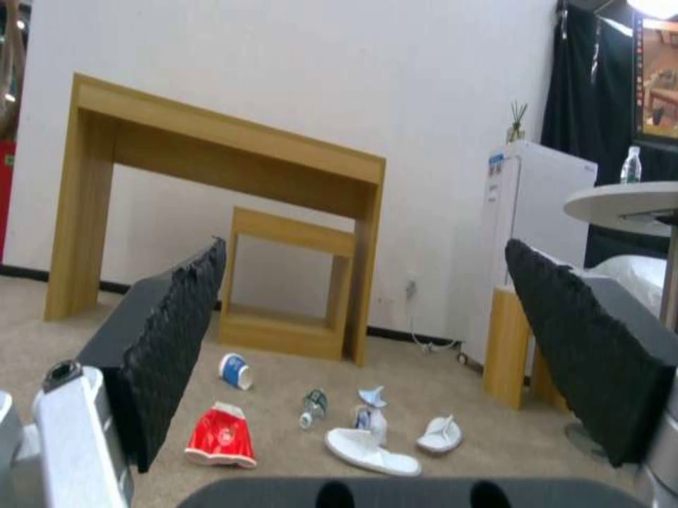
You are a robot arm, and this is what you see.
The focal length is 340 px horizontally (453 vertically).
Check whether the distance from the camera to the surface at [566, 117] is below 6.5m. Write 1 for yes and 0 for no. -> 1
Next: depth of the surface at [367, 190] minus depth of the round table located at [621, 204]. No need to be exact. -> 0.6m
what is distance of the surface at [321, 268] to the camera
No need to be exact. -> 2.3m
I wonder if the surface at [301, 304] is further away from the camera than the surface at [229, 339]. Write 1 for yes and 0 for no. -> 1
